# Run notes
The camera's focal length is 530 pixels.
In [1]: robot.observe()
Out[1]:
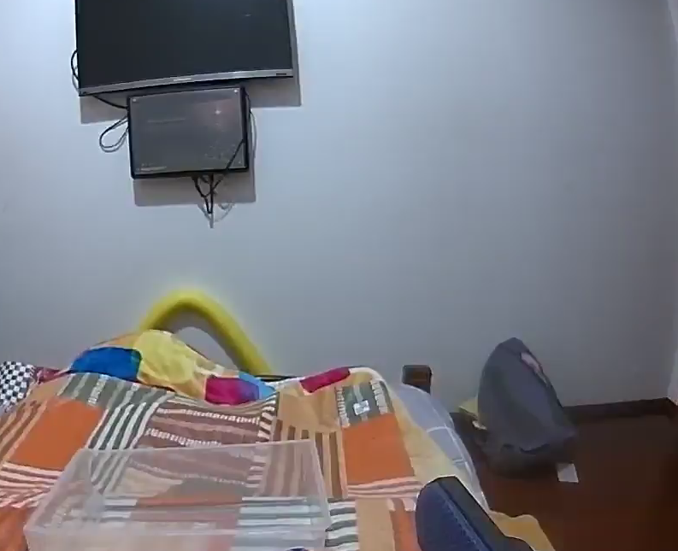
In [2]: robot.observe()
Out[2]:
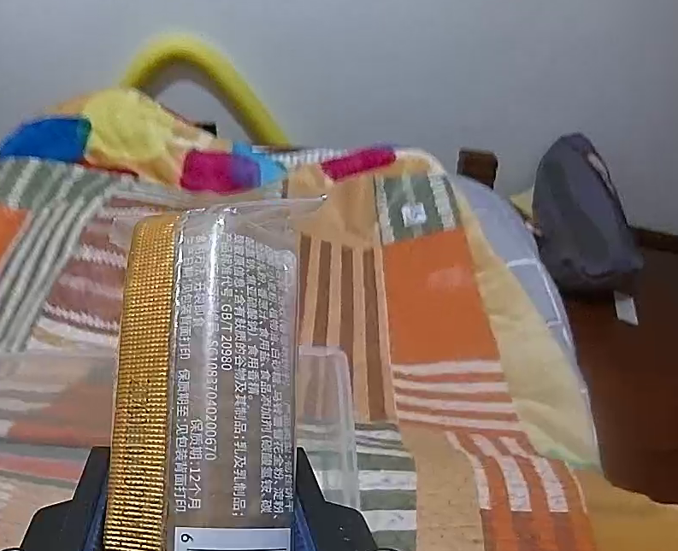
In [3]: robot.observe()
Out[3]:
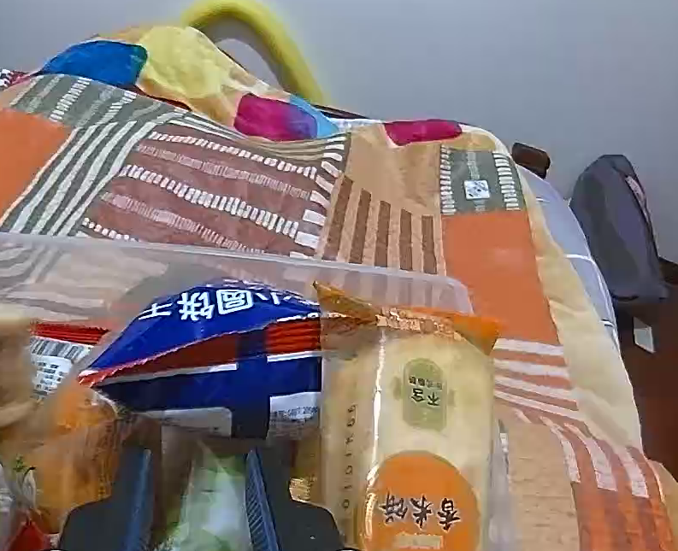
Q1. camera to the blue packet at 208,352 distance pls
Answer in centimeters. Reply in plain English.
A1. Roughly 14 cm from the viewpoint.

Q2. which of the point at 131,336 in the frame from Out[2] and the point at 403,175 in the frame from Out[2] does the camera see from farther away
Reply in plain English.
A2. the point at 403,175 in the frame from Out[2]

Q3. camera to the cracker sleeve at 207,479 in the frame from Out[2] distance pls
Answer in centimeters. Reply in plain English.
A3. It's about 8 cm away.

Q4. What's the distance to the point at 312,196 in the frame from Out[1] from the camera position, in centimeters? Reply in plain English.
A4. Depth: 177 cm.

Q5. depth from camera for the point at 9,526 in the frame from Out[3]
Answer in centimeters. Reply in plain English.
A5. 12 cm.

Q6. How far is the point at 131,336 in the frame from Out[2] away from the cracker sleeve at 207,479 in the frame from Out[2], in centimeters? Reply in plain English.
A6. Straight line: 3 cm.

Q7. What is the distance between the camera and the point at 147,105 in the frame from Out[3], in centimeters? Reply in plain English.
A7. Roughly 58 cm.

